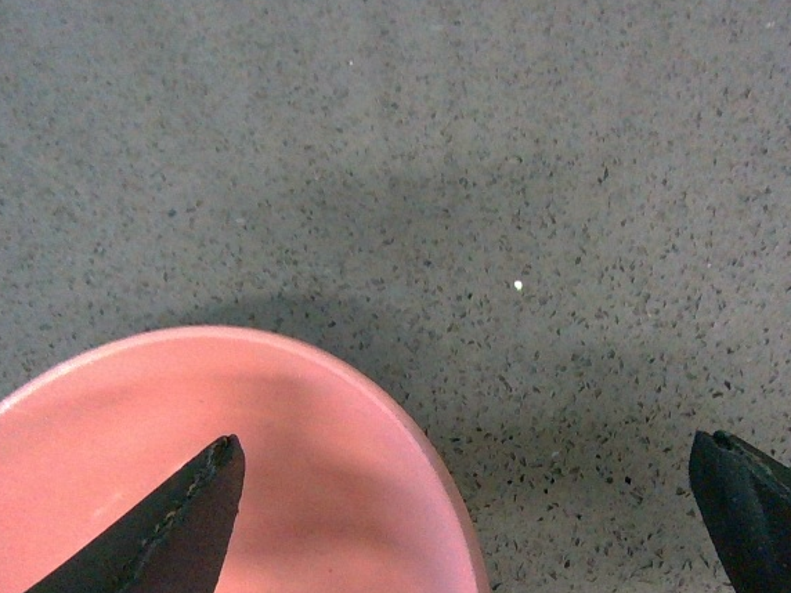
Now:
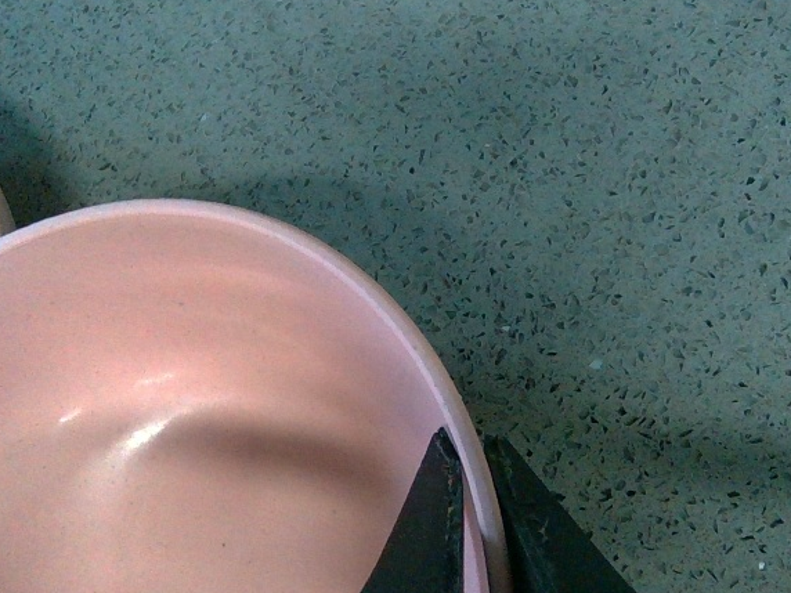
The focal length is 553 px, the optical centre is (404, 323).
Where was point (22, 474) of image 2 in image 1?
out of view
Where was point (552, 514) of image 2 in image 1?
on the gripper
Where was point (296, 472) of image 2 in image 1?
out of view
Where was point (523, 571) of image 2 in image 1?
on the gripper
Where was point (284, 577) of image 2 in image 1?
out of view
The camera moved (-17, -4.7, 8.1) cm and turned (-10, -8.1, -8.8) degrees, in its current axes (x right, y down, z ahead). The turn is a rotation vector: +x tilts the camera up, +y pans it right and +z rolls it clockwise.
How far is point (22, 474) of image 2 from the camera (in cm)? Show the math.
In image 1: out of view, so can't triangulate
Depth by eye: about 13.1 cm
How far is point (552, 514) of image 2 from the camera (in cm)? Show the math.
In image 1: it moves with the camera, so can't triangulate
Depth by eye: about 7.6 cm
